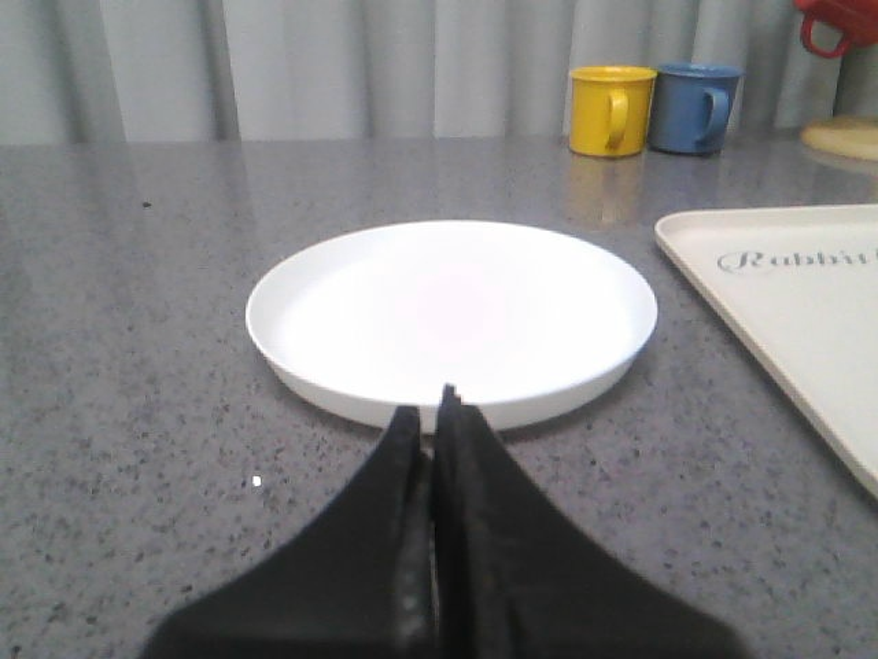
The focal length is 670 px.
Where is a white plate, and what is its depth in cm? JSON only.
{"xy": [452, 310], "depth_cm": 33.4}
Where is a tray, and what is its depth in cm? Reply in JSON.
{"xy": [825, 342], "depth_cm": 29.2}
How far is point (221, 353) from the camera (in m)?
0.304
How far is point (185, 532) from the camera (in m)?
0.204
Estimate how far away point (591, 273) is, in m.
0.342
